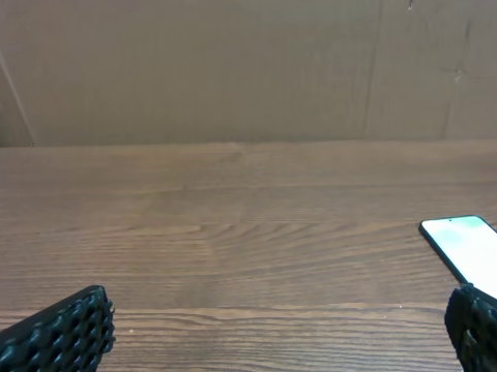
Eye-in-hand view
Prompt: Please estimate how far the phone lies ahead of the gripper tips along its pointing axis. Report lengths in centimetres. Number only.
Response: 18.8

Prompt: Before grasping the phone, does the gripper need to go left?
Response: No.

